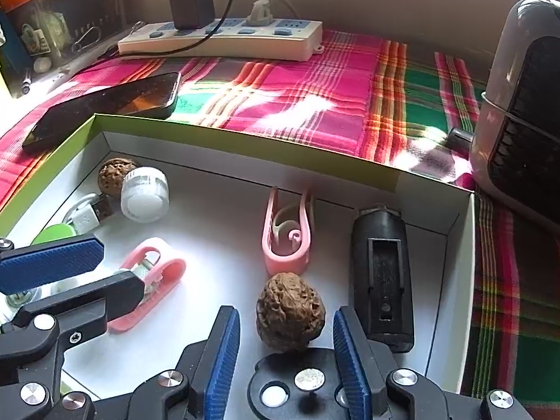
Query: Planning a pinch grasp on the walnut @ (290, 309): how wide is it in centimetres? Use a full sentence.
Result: From the image, the width of the walnut @ (290, 309) is estimated at 2.6 centimetres.
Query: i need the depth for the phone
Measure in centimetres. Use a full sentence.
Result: The estimated depth of the phone from the camera is 24.8 centimetres.
